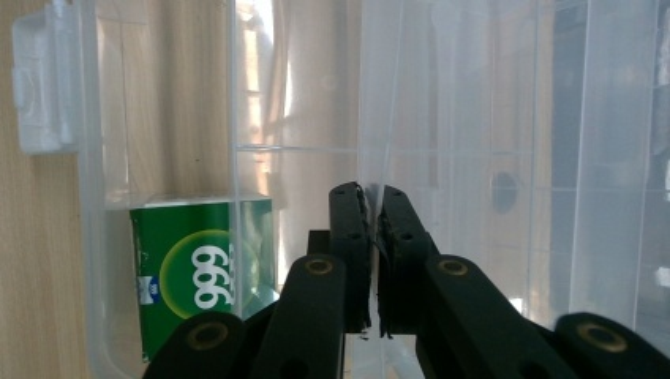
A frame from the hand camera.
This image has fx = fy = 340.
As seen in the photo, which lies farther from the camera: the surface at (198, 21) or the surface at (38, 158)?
the surface at (198, 21)
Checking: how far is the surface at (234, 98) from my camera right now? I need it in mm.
266 mm
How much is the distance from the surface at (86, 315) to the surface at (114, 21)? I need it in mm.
207 mm
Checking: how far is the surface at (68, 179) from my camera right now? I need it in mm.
232 mm
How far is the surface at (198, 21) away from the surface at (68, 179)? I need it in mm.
146 mm
